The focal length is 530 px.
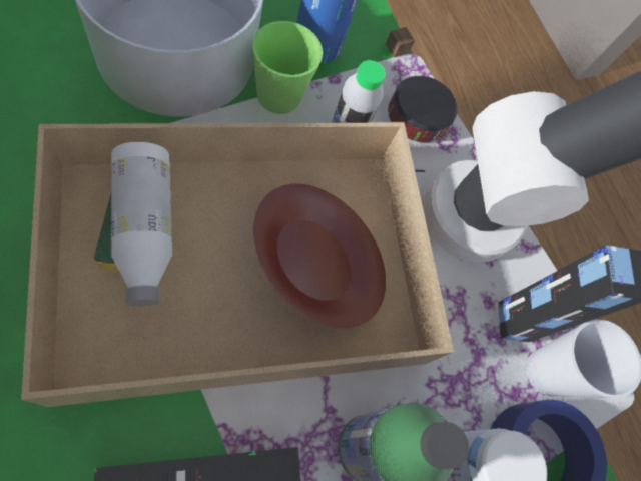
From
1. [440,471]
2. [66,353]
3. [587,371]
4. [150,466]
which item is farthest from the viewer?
[587,371]

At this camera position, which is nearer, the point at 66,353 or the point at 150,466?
the point at 150,466

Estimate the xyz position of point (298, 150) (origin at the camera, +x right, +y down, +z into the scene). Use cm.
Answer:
(-2.5, -10.5, 61.9)

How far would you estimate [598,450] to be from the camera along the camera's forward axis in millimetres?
531

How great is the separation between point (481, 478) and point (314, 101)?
47.0cm

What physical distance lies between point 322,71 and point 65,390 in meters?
0.486

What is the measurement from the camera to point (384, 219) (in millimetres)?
633

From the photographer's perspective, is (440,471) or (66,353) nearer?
(440,471)

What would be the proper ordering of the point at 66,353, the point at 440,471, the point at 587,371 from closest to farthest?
the point at 440,471 → the point at 66,353 → the point at 587,371

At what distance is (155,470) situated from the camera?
18.55 inches

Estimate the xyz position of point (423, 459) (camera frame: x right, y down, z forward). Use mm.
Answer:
(72, 154, 372)

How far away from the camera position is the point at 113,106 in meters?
0.624

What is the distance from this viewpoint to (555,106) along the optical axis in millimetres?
512

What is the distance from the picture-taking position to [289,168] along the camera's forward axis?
0.634 meters

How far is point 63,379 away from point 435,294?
1.212 feet

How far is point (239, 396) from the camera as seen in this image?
53.0 centimetres

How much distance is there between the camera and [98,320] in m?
0.529

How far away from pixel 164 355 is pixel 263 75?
1.053 ft

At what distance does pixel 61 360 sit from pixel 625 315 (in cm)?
175.3

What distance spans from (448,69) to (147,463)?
184.0 centimetres

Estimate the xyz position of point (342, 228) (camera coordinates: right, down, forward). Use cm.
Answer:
(2.5, -1.3, 60.9)

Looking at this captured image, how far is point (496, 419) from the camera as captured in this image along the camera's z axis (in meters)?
0.569
